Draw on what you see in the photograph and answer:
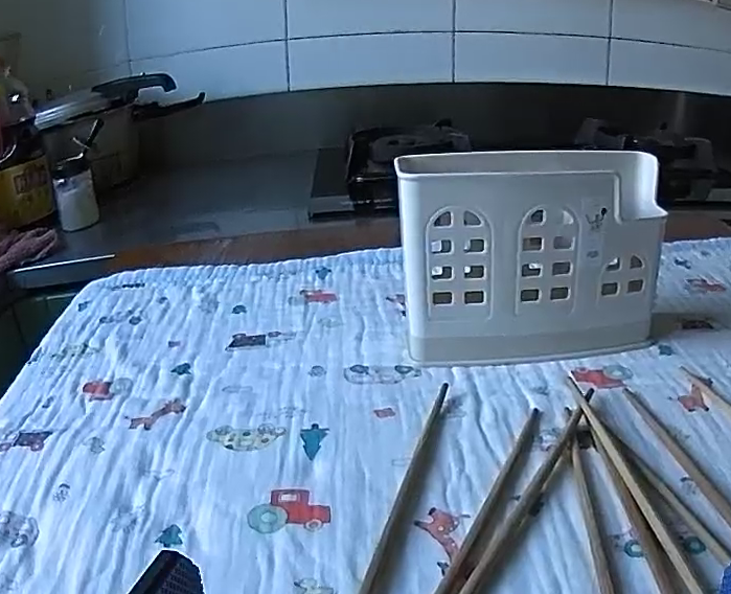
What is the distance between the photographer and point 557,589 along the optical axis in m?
0.27

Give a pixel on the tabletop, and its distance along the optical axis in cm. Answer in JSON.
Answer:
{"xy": [59, 434], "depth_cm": 41.4}

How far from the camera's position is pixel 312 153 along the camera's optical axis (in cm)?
122.8

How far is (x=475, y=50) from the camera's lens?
122.3cm

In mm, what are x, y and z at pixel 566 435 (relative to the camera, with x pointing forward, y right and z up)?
(357, 116, -80)

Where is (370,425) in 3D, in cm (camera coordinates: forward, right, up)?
(40.0, 0.3, -8.0)

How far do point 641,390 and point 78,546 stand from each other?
371 mm

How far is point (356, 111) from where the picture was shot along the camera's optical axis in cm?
124.5

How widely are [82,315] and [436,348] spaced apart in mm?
366

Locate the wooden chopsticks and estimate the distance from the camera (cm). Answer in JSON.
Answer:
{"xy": [596, 539], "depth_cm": 28.6}

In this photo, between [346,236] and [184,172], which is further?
[184,172]

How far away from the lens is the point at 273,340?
522mm

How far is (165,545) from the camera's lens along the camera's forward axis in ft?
1.05

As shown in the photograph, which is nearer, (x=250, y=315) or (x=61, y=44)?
(x=250, y=315)

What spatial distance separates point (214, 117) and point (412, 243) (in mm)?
930

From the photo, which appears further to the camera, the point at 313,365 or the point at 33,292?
the point at 33,292

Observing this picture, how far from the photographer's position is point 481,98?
123.8cm

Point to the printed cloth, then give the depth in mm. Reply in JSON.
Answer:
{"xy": [205, 497], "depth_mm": 352}

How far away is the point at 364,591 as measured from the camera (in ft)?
0.90

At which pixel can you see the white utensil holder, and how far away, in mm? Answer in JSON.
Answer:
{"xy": [529, 272], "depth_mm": 437}

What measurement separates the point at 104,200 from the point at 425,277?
32.24 inches
